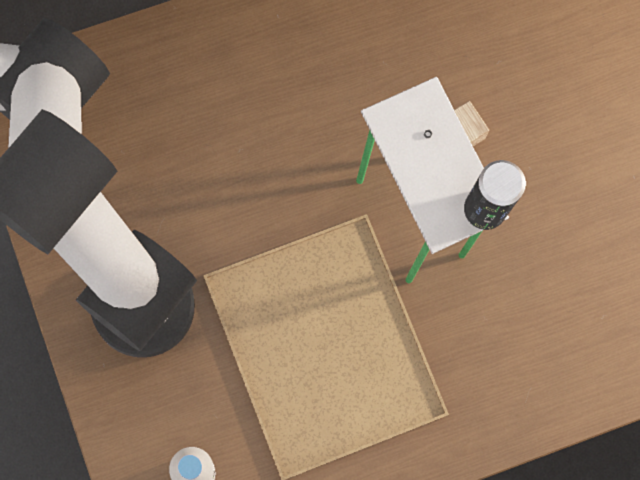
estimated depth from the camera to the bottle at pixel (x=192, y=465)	1.9 meters
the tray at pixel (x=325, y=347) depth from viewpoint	2.1 meters
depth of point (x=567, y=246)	2.1 meters
